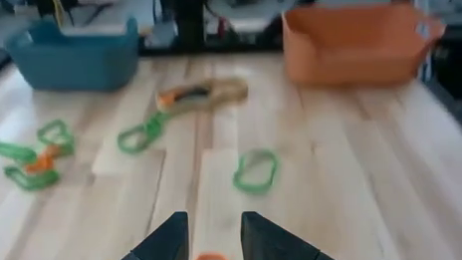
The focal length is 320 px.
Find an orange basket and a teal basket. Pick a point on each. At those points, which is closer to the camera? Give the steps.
Orange basket: at (356, 45), depth ≈ 55.7 cm
Teal basket: at (82, 62), depth ≈ 48.7 cm
Comparison: 48.7 < 55.7
Closer: teal basket
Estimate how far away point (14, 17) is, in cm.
378.2
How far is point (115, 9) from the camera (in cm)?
357.6
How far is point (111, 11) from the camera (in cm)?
355.6
